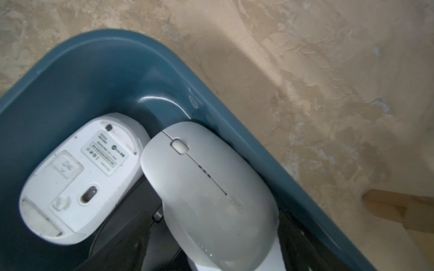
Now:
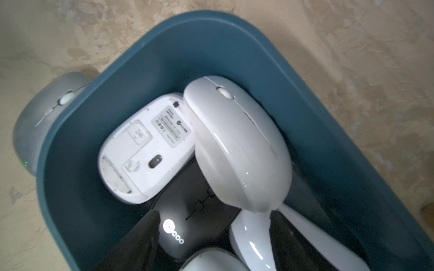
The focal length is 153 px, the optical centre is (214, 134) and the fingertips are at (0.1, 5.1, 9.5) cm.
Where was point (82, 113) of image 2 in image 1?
out of view
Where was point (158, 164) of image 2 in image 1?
[93, 197]
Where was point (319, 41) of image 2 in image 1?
[257, 46]
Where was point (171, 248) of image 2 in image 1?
out of view
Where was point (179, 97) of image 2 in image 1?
[113, 119]
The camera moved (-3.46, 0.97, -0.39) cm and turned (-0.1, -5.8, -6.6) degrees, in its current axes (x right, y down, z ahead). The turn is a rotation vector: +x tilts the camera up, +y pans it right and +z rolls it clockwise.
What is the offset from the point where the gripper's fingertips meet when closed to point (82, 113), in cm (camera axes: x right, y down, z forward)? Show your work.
In image 1: out of view, so can't triangulate
Estimated depth ≈ 10.1 cm
Right of the camera = (x − centre x) × depth / focal length = (82 − 214) × 10.1 / 153 = -8.7 cm
Down from the camera = (y − centre y) × depth / focal length = (113 − 134) × 10.1 / 153 = -1.4 cm
From the fingertips = (right, down, depth) − fingertips = (-8.7, -1.4, 10.1) − (0.1, 5.1, 9.5) = (-8.8, -6.5, 0.6) cm
Would the fingertips close on that exact spot? no
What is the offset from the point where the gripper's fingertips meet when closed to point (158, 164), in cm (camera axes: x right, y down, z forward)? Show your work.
In image 1: (93, 197)
Lens distortion: small
Without the rotation = (93, 197) rotated by (0.1, 5.8, 6.6) degrees = (111, 180)
Parallax in x = 111 − 158 = -47 px
Pixels from centre = 111 − 214 = -103 px
Depth = (focal length × move right − pixels from centre × move ahead) / parallax = (153 × (-3.46) − (-103) × (-0.39)) / (-47) = (-529.38 − 40.17) / (-47) = -569.55 / (-47) = 12.1 cm
Right of the camera ≈ -4.5 cm
Down from the camera ≈ 2.2 cm
From the fingertips = (right, down, depth) − fingertips = (-4.5, 2.2, 12.1) − (0.1, 5.1, 9.5) = (-4.6, -2.9, 2.6) cm
Would the fingertips close on that exact spot? no
